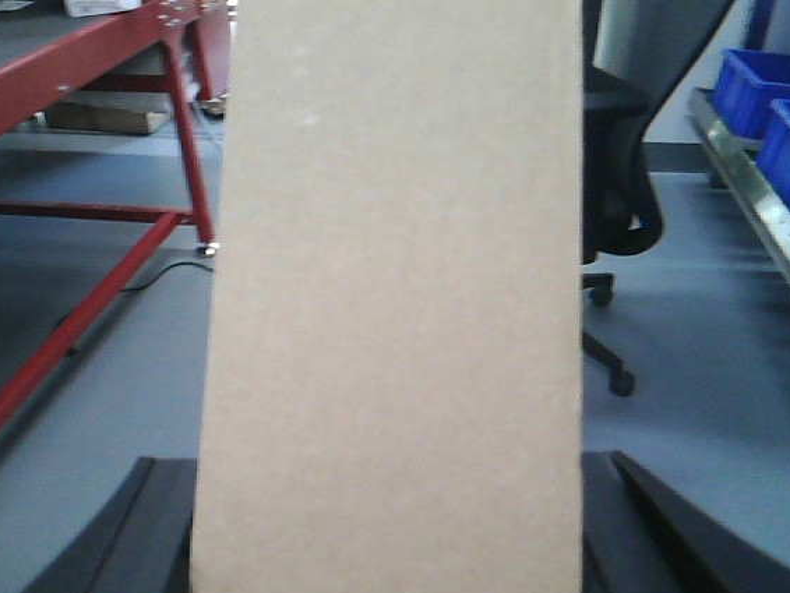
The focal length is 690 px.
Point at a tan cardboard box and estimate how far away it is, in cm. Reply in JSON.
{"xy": [392, 336], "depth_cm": 8.0}
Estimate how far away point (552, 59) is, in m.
0.086
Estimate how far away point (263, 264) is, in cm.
8.1
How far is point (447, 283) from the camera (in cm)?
8.0
